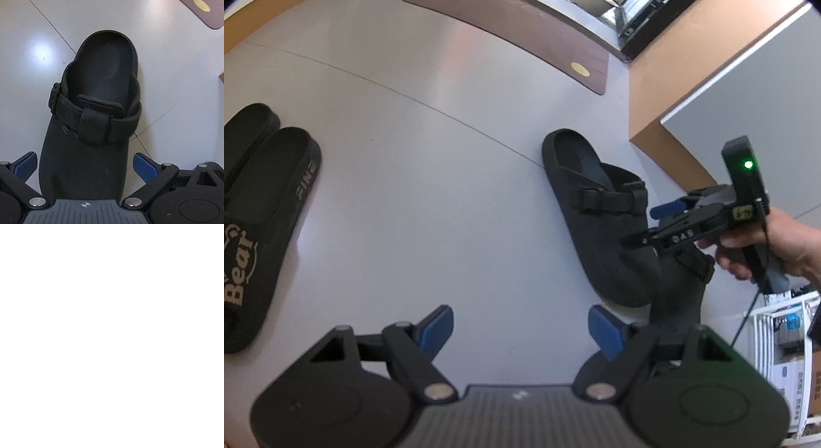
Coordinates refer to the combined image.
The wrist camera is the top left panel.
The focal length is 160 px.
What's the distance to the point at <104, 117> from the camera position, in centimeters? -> roughly 14.4 cm
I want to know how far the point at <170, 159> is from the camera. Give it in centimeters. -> roughly 25.3 cm
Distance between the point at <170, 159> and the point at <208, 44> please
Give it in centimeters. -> roughly 27.4 cm
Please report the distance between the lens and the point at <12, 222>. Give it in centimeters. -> roughly 3.8 cm
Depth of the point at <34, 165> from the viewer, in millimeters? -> roughly 110 mm
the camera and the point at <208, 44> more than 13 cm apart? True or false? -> true
